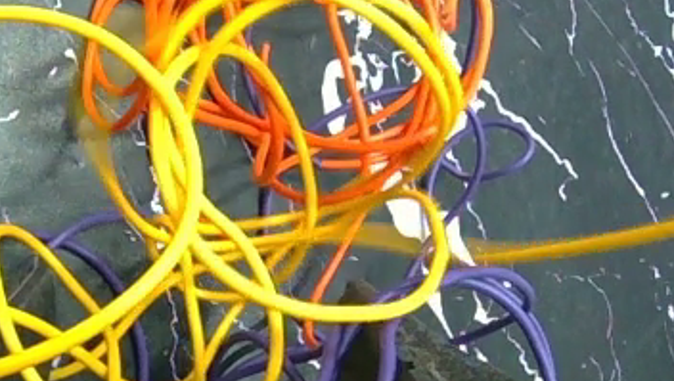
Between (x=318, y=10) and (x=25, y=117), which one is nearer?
(x=25, y=117)

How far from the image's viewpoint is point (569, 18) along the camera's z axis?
0.259 m

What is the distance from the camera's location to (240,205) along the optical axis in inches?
6.95

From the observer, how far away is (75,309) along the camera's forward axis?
0.488 ft

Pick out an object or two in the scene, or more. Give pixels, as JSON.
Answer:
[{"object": "cables", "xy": [247, 173]}]

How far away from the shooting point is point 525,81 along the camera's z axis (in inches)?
9.53

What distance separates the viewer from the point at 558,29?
255mm

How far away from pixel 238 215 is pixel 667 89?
0.562ft

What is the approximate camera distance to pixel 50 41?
0.154 meters

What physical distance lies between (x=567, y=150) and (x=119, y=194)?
14.6 cm

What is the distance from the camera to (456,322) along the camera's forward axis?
0.693ft

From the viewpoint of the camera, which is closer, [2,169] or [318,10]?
[2,169]

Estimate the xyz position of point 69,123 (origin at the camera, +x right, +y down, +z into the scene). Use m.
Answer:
(-0.052, -0.013, 0.154)

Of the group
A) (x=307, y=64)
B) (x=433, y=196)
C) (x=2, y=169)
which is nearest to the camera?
(x=2, y=169)

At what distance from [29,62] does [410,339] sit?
90 mm

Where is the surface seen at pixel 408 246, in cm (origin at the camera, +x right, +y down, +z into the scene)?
(1.6, 1.3, 20.5)

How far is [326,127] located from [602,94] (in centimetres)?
10.7

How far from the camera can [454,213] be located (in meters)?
0.214
